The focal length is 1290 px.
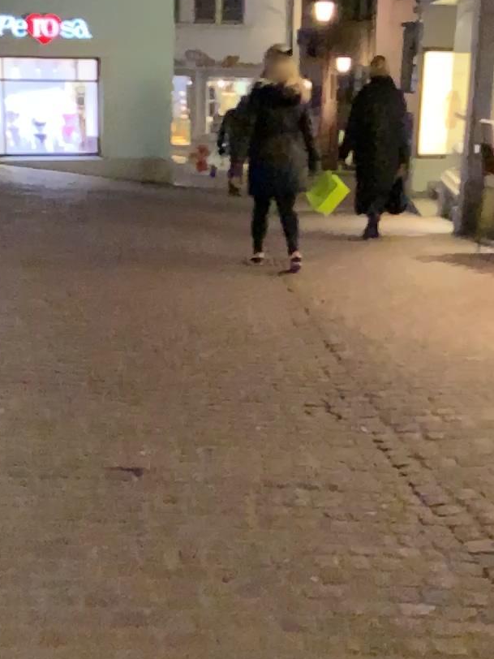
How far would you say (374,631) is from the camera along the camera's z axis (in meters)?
3.11

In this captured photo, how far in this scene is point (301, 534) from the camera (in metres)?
3.73

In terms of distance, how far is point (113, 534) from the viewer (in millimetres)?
3609

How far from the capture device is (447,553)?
367 centimetres
